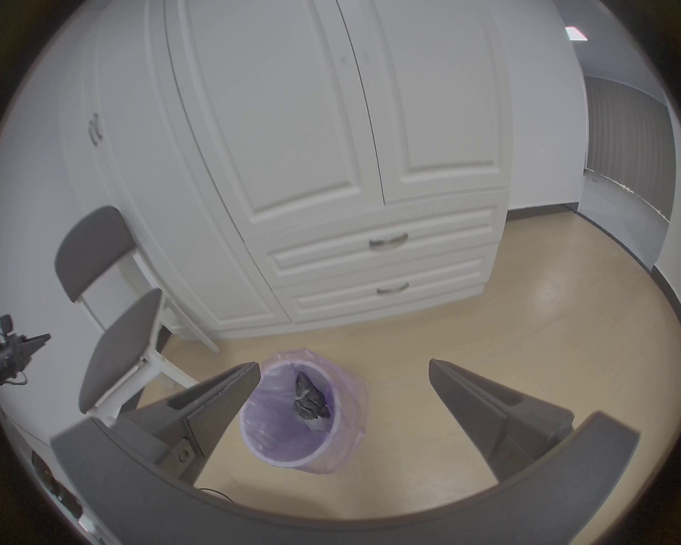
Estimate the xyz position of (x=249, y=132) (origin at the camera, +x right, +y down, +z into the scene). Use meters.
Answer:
(-0.202, -0.311, 0.319)

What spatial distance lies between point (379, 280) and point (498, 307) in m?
0.516

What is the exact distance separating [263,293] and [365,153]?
20.72 inches

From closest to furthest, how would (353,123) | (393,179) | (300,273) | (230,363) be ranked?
(353,123), (393,179), (300,273), (230,363)

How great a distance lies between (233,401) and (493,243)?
2.383 ft

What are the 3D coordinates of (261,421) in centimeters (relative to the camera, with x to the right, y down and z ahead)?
(-18.0, 33.5, 32.6)

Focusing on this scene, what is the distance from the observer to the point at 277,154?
357mm

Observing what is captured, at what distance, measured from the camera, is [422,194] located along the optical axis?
419 millimetres

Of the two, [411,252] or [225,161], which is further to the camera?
[411,252]

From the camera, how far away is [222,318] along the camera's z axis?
27.59 inches

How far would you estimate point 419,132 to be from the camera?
33.1 cm

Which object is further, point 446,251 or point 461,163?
point 446,251

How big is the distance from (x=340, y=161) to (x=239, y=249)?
369 millimetres

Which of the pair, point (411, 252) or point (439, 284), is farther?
point (439, 284)

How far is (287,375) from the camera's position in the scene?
392mm

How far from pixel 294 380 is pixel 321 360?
10.5cm

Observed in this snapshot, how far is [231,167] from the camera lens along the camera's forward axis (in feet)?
1.187

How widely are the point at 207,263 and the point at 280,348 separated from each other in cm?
43.8

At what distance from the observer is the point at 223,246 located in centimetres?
49.1

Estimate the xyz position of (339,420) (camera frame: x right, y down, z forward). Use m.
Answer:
(-0.002, 0.265, 0.278)

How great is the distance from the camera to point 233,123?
300 millimetres

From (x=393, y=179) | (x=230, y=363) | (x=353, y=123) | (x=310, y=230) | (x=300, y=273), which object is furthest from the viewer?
(x=230, y=363)

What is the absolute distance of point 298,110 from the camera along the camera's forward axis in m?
0.302
